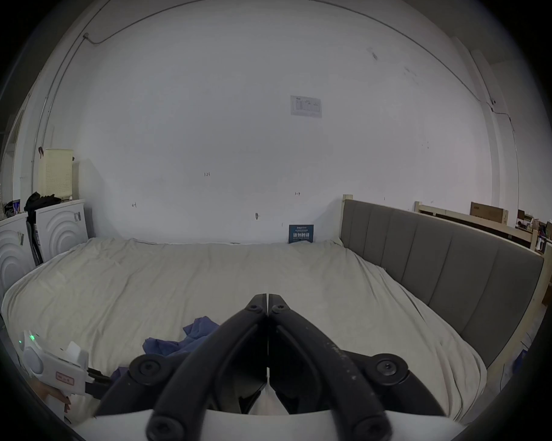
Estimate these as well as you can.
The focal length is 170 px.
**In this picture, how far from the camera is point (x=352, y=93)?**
Approximately 103.9 centimeters.

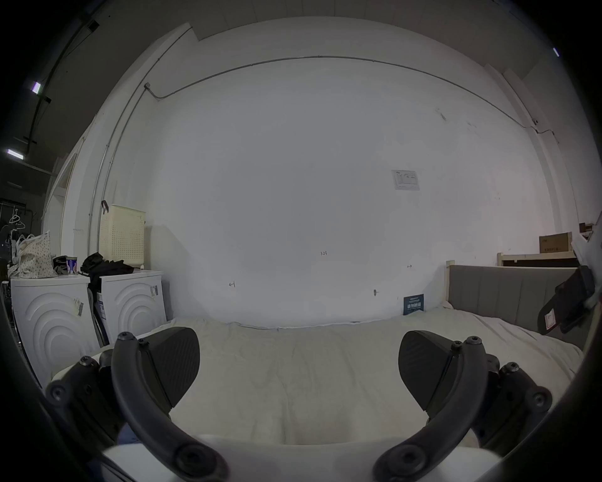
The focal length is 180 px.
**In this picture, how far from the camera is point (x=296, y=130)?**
Approximately 123.6 centimeters.

